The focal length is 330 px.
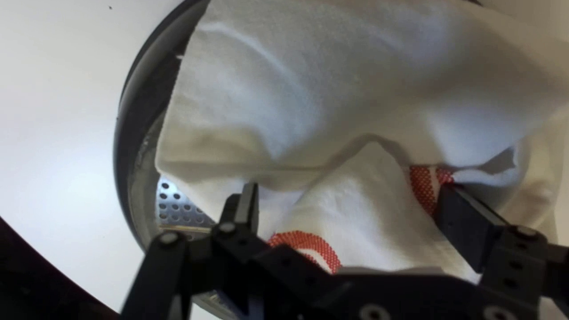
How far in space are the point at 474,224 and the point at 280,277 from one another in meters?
0.088

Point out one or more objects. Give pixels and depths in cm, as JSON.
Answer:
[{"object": "cloth", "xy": [285, 85], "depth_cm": 13.9}]

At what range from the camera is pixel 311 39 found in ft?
0.426

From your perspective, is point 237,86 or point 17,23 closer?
point 237,86

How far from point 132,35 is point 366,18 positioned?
17.4 centimetres

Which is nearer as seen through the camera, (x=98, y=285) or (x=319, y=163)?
(x=319, y=163)

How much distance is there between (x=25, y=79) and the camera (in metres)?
0.250

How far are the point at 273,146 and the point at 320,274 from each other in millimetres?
75

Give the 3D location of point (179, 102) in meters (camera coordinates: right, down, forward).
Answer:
(-0.050, -0.028, 0.155)

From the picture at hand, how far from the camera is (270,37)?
133mm

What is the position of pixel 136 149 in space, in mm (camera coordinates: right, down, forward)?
(-88, -7, 192)

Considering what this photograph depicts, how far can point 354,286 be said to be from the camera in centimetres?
8.1

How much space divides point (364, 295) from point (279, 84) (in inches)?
3.62

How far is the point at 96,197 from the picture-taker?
300mm

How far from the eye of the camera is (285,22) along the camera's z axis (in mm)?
130

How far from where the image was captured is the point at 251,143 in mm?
156

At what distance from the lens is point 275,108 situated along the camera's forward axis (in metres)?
0.144

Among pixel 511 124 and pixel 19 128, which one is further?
pixel 19 128
